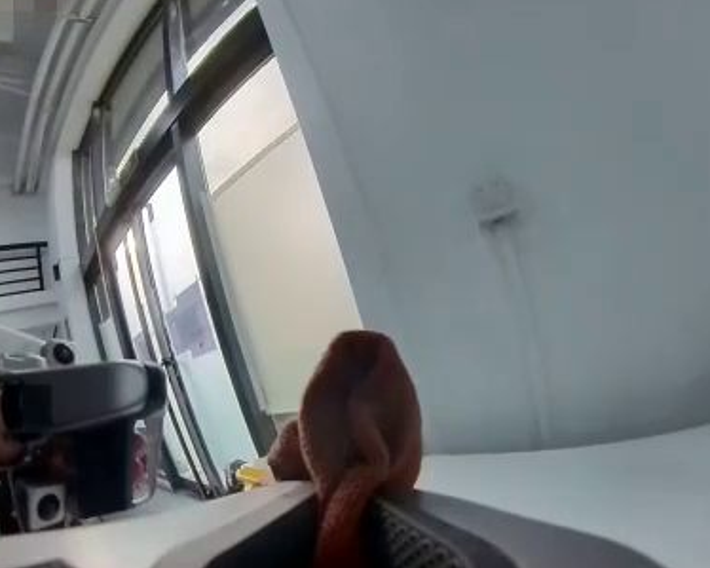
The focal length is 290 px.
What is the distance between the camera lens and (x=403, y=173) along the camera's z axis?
65.2 cm

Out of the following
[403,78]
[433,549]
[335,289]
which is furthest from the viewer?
[335,289]

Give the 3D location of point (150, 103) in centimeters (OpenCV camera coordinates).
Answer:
(-166.4, -162.2, 197.0)

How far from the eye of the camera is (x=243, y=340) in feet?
4.48

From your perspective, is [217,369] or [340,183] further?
[217,369]

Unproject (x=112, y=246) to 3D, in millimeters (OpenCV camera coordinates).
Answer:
(-2175, -442, 2127)

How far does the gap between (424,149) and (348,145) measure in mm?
192

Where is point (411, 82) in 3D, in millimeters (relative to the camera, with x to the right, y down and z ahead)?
(136, -482, 634)

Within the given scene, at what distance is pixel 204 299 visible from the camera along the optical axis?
1.46 metres

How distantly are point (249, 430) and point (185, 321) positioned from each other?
2.584ft

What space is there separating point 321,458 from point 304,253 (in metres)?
1.12

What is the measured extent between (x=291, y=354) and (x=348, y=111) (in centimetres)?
95.0

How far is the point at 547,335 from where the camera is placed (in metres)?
0.52

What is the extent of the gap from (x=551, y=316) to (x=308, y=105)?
0.80 meters

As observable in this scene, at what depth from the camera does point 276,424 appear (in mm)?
1289

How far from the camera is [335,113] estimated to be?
0.73 meters

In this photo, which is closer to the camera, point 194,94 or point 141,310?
point 194,94

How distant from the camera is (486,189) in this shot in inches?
22.52

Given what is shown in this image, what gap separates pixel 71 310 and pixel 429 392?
3.85 meters

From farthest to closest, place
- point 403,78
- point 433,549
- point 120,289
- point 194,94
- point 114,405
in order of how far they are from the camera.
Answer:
point 120,289
point 194,94
point 403,78
point 114,405
point 433,549

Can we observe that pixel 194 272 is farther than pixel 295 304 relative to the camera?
Yes

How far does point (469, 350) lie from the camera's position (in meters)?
0.59

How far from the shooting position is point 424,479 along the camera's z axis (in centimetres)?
47.5
